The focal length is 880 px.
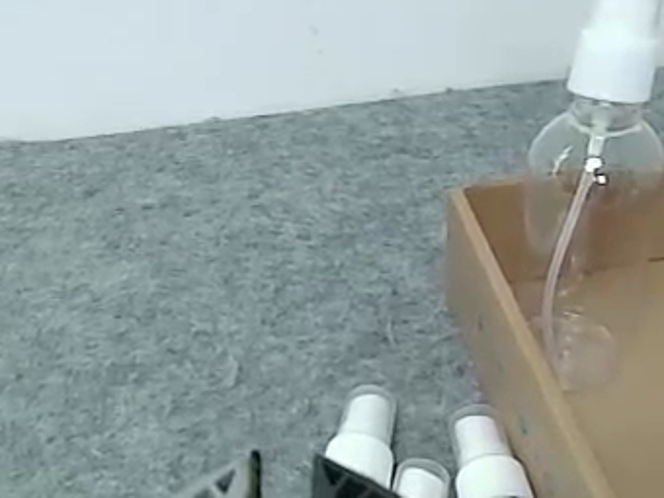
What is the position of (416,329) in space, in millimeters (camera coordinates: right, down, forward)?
(41, 38, 418)

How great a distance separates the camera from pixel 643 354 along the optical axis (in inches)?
15.73

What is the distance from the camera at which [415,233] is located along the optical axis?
0.474 metres

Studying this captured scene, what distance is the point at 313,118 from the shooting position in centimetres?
56.9

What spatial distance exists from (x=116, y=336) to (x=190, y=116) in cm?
22.3

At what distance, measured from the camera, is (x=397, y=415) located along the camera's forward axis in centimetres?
37.9

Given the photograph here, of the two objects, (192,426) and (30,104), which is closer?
(192,426)

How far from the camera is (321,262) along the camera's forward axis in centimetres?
45.7

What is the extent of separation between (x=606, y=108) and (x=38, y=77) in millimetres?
387

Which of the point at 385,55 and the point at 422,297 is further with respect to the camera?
the point at 385,55

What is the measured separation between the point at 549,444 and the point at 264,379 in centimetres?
14.5

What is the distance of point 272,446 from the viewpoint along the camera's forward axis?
1.209ft

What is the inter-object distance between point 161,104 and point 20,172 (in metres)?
0.104

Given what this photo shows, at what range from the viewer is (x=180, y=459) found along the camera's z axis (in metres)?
0.363

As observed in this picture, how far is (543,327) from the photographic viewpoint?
387 mm

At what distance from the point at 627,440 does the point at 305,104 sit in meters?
0.332

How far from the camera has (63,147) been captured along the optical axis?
22.20 inches

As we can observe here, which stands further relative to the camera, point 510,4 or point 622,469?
point 510,4

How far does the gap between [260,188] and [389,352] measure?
0.483 ft

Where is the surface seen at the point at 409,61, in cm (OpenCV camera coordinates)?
(5.2, -12.4, 60.1)

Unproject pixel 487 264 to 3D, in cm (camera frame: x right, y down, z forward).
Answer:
(6.3, 0.6, 35.4)
